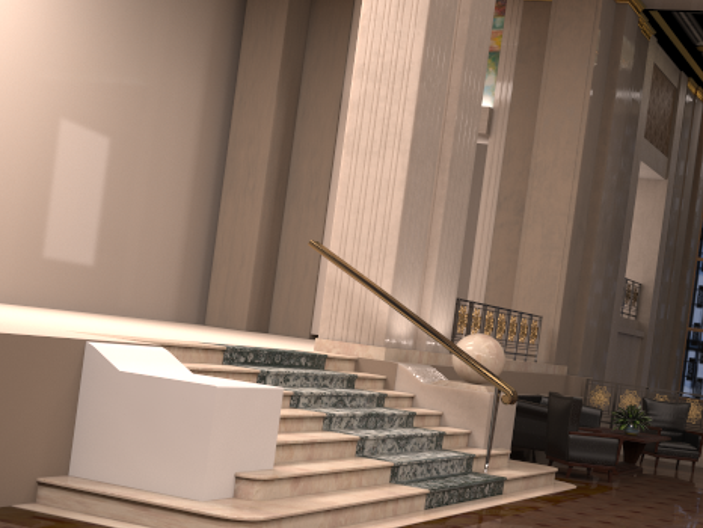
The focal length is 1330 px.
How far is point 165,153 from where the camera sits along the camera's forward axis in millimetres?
19010

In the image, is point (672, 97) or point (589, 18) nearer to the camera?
point (589, 18)

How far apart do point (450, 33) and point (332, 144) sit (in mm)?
7123

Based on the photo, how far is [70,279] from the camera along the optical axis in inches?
683

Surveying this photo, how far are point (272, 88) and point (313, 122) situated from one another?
2.85 ft

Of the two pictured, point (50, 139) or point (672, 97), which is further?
point (672, 97)

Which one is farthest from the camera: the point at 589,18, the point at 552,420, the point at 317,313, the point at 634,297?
the point at 634,297

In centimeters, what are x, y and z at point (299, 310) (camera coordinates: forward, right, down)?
(2014, -78, 70)

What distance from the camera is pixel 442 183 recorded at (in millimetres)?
13538

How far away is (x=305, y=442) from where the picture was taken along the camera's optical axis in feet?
29.5

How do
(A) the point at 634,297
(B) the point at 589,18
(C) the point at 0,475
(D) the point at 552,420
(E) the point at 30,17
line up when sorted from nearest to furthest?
(C) the point at 0,475 → (D) the point at 552,420 → (E) the point at 30,17 → (B) the point at 589,18 → (A) the point at 634,297

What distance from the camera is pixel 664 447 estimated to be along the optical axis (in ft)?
53.0

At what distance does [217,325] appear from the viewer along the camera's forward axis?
65.3ft

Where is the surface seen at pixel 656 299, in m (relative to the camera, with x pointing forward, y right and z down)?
(23.02, 5.35, 0.62)

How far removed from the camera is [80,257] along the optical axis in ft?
57.4

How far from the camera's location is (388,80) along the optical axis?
41.8 feet

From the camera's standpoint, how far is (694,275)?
81.9ft

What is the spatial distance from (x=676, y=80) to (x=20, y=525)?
17.9 m

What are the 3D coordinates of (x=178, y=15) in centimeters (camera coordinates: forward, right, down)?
(1901, -240, -345)

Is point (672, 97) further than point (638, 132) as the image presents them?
Yes

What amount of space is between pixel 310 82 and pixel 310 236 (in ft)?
7.70

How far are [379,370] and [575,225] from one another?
6.29 meters

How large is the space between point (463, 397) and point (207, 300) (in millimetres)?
8932
